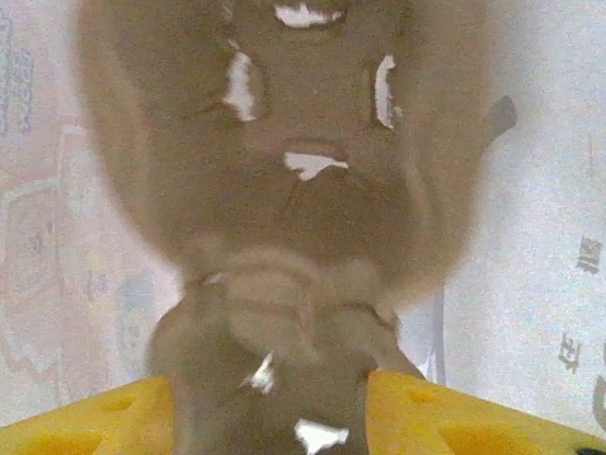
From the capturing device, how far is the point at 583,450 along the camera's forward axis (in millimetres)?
66

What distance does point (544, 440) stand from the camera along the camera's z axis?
69mm

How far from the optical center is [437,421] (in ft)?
0.242

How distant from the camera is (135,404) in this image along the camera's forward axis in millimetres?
78
